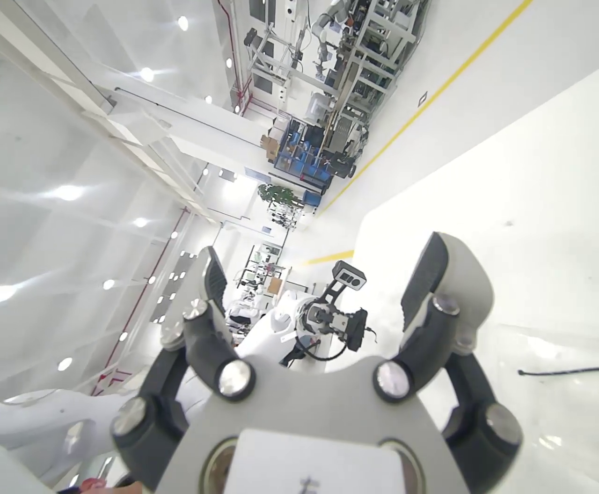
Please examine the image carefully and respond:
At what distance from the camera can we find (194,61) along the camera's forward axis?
5.260 m

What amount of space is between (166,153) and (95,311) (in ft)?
12.981

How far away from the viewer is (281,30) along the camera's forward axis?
403.1cm

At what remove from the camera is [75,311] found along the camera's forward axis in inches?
164.39

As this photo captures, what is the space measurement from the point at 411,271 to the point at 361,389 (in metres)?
0.426

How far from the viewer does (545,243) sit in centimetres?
24.2

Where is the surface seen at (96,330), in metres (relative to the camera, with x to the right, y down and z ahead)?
(-4.987, 2.256, 4.706)

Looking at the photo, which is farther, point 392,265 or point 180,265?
point 180,265

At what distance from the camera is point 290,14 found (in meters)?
3.757

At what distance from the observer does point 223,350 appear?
2.69 inches

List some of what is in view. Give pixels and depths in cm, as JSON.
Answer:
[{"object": "white sticker", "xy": [318, 460], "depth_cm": 4.4}]

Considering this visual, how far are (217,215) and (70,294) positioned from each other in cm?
347.2

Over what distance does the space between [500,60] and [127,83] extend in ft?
20.401

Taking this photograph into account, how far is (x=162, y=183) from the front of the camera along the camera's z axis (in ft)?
19.442

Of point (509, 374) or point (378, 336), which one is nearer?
point (509, 374)

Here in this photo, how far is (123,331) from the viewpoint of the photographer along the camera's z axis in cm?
540.6

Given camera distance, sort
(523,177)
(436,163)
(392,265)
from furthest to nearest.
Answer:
1. (436,163)
2. (392,265)
3. (523,177)

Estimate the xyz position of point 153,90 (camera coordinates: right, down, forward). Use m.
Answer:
(-3.675, -3.162, 4.681)
